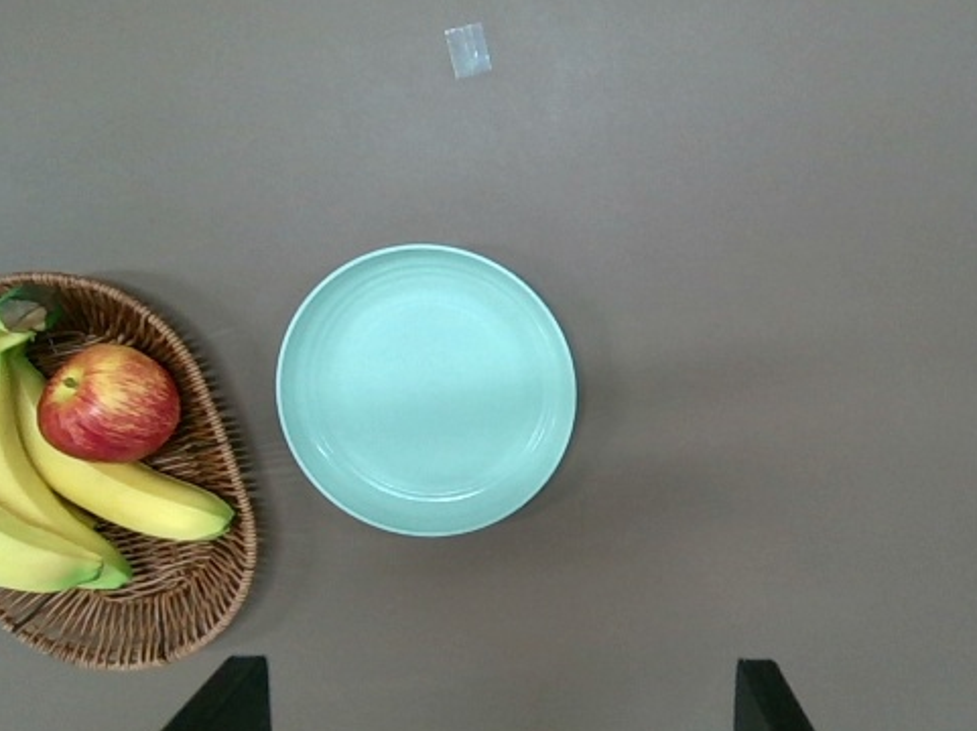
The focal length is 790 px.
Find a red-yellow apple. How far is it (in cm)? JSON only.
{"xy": [108, 409], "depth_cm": 46.7}
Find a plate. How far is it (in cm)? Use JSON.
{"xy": [423, 364], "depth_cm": 53.6}
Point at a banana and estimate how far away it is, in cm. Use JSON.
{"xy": [135, 496], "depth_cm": 50.7}
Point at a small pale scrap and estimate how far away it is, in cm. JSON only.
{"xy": [470, 53], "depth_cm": 50.0}
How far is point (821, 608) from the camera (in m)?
0.58
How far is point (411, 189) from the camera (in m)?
0.52
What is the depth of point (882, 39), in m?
0.50
